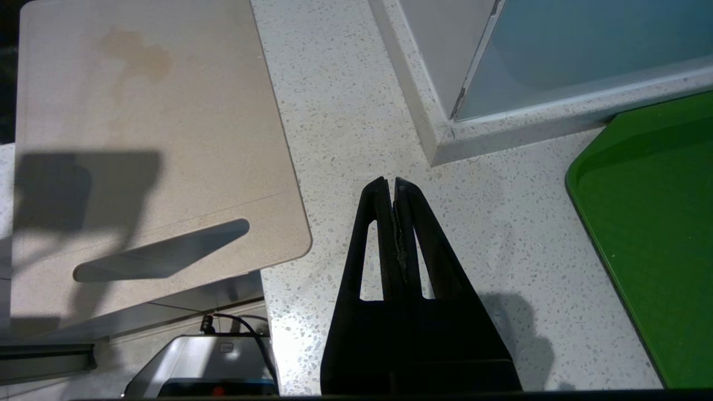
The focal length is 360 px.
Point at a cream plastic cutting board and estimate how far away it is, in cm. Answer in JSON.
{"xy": [154, 162], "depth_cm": 34.2}
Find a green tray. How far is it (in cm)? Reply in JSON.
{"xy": [639, 174], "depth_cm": 32.6}
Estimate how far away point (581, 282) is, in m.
0.297
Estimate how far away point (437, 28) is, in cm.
27.2
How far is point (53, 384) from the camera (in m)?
1.014
